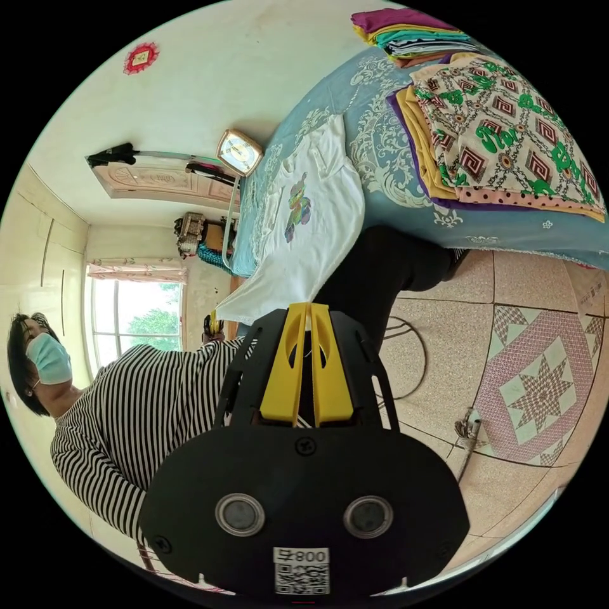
Between point <158, 313> and point <453, 280>, how far is it in centimetres? It's about 508 centimetres.
need distance point <446, 347> to point <167, 222>
Give it in centimetres. I'd say 488 centimetres.
Can you tell me whether point <446, 347> or point <152, 280> is closer to the camera? Point <446, 347> is in front.
point <167, 222> vs point <158, 313>, which is further away Point <158, 313> is deeper.
